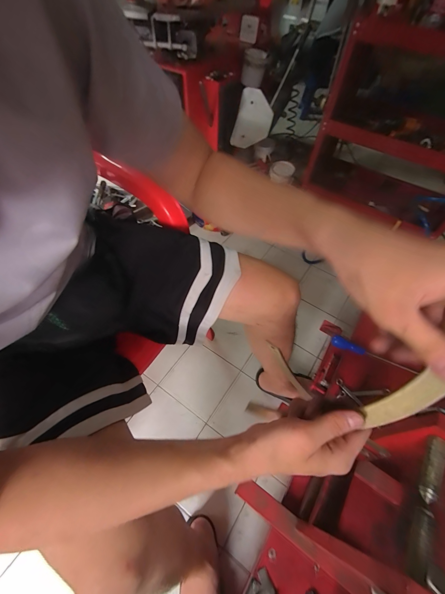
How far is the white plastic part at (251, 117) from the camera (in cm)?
121.1
